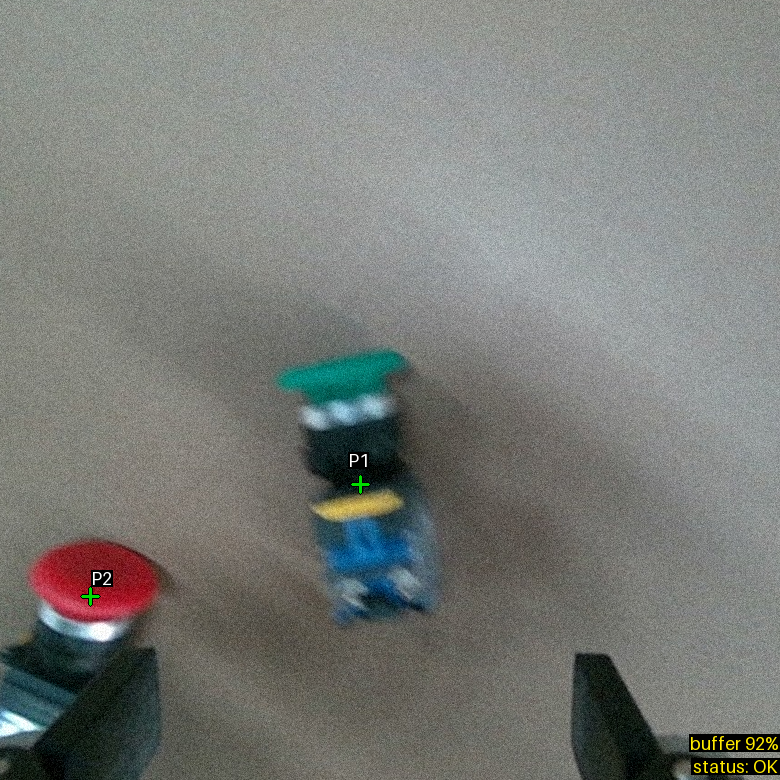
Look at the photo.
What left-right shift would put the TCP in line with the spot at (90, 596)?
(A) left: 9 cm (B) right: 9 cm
(A)

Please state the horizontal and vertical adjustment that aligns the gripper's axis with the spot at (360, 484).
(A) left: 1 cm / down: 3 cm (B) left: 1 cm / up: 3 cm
(B)

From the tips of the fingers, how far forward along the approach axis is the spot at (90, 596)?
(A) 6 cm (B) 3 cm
(A)

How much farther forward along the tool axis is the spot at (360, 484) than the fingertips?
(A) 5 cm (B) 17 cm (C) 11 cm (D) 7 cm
(A)

